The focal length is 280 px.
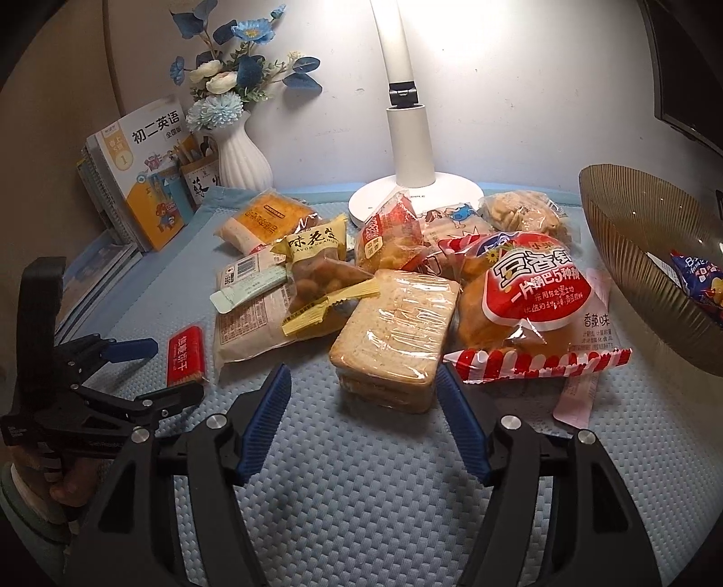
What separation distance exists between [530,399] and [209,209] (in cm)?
49.7

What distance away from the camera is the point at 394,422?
0.454 ft

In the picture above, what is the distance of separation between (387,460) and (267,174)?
1.489 ft

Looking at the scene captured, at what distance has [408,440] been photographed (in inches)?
5.07

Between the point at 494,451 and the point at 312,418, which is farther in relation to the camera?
the point at 312,418

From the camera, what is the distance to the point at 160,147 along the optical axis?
37.9 cm

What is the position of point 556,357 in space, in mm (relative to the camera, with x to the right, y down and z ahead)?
(90, 29, 104)

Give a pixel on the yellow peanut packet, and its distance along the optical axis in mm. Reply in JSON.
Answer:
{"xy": [323, 276], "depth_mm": 170}

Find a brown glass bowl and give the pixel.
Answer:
(642, 253)

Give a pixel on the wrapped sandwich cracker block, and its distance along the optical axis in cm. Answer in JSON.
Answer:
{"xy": [393, 334], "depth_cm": 13.9}

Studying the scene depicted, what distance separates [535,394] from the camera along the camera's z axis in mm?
128

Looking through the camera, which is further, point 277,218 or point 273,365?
point 277,218

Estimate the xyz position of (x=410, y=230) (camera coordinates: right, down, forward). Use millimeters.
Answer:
(33, -45, 186)

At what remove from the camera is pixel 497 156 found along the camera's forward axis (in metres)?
0.322

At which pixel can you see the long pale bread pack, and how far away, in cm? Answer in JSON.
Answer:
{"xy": [246, 312], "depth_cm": 18.8}

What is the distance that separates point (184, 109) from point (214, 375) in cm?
56.9

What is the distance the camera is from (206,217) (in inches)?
15.89

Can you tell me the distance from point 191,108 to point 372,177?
12.92 inches

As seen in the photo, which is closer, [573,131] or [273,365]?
[273,365]

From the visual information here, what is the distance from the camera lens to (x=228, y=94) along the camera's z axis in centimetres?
29.6

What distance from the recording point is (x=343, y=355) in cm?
13.6

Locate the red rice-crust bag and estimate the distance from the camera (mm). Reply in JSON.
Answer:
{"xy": [538, 303], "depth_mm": 111}
